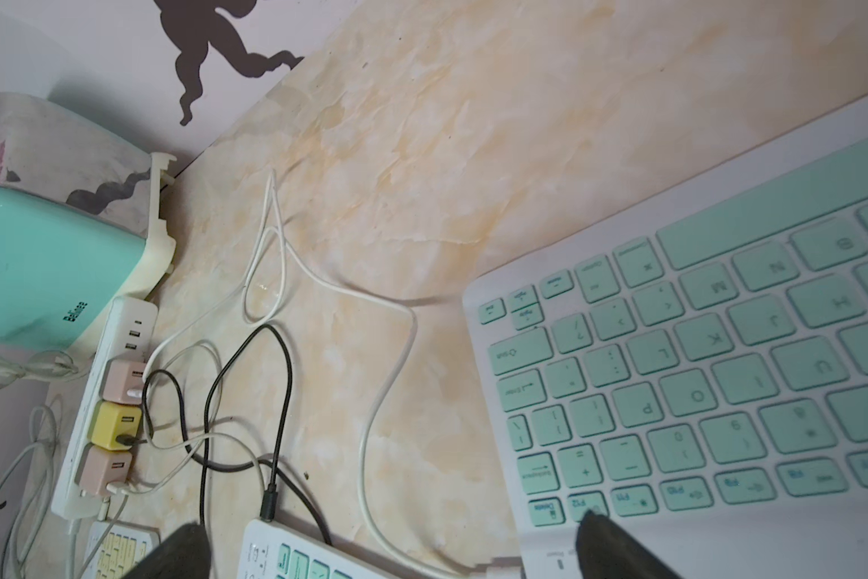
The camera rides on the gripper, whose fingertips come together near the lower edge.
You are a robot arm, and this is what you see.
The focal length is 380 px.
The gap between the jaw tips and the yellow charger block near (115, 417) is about 40.5 cm.
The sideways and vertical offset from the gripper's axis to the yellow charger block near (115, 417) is 28.1 cm left and 16.2 cm down.
